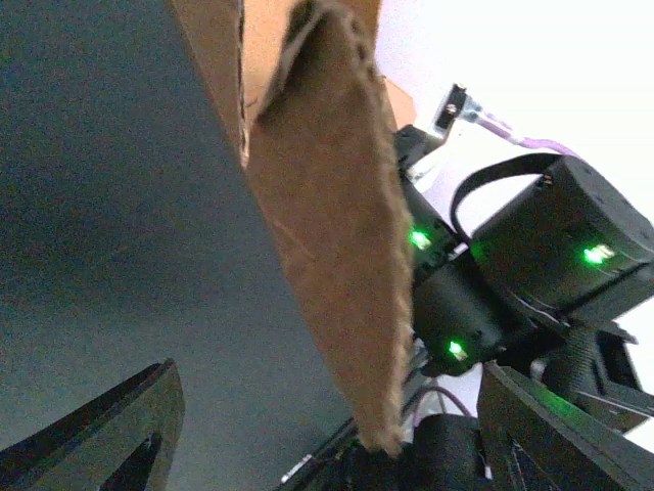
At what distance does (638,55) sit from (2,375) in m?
0.718

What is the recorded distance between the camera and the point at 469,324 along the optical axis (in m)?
0.210

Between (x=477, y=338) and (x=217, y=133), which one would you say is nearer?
(x=477, y=338)

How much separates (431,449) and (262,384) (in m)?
0.156

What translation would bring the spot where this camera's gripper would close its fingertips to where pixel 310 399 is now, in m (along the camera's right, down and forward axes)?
(-0.018, 0.117, 0.304)

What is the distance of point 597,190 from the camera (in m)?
0.174

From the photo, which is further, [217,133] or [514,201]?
[217,133]

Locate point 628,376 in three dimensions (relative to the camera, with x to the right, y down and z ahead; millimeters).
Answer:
(167, 71, 220)

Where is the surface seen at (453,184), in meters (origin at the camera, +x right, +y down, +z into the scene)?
(0.199, -0.101, 0.636)

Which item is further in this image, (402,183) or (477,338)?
(402,183)

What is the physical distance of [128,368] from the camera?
257mm

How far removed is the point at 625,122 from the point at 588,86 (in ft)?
0.226

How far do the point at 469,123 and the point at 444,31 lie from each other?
0.466 meters

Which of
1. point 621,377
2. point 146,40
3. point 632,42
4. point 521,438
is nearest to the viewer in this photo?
point 521,438

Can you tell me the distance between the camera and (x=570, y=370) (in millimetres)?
195

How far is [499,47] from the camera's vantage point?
0.592 m

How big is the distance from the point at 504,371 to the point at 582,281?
0.384 feet

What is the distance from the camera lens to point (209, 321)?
32.2cm

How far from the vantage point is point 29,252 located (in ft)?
0.745

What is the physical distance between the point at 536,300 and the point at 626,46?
0.526 m

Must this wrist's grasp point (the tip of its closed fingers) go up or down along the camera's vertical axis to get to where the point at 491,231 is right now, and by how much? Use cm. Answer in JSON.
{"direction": "up", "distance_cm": 4.1}

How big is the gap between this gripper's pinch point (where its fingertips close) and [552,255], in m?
0.128

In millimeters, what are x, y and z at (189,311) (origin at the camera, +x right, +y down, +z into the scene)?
(-106, 48, 308)

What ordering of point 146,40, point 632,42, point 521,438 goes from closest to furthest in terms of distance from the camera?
point 521,438
point 146,40
point 632,42

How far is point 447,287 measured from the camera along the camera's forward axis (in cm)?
21.4

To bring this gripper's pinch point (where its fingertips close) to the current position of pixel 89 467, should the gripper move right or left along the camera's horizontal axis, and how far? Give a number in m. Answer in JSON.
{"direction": "left", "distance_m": 0.037}

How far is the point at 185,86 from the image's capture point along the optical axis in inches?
14.62
